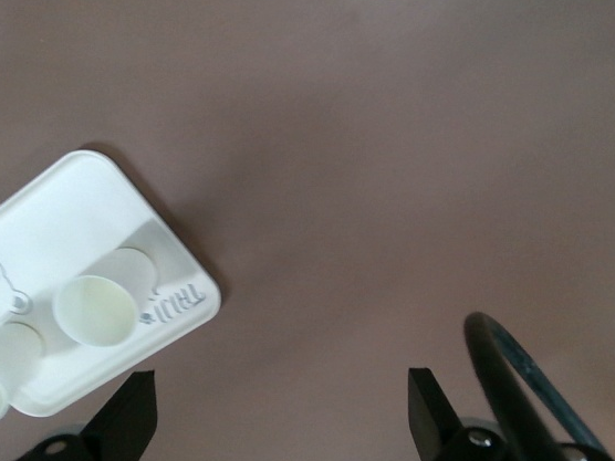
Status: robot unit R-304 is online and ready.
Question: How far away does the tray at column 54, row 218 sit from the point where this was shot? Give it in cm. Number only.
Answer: 43.6

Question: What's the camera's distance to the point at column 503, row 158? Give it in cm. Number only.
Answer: 41.5

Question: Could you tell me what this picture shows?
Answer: A white tray with white cups on it sits on a plain brownish surface, with dark gripper parts and a black cable along the bottom edge.

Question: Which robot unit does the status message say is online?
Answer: Unit R-304

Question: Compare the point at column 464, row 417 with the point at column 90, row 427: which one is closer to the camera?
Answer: point at column 90, row 427

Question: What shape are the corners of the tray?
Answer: The tray's corners are rounded.

